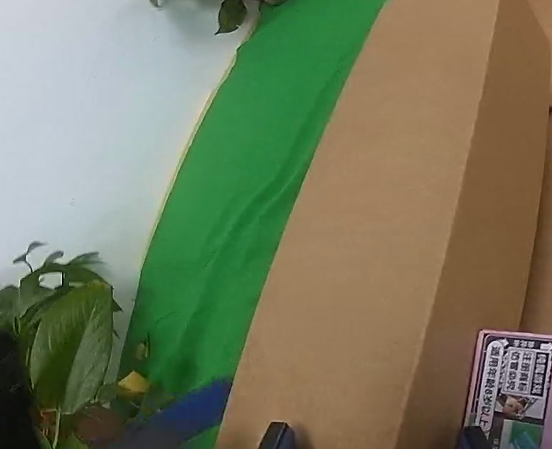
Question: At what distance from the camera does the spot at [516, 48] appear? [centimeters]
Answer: 17.0 cm

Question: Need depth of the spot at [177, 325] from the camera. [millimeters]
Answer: 530 mm

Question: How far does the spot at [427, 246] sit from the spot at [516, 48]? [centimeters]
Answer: 11.8 cm

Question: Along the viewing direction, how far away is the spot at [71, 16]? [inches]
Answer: 27.2 in

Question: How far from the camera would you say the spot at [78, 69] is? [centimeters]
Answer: 70.4 cm

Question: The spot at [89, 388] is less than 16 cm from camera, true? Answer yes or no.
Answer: No

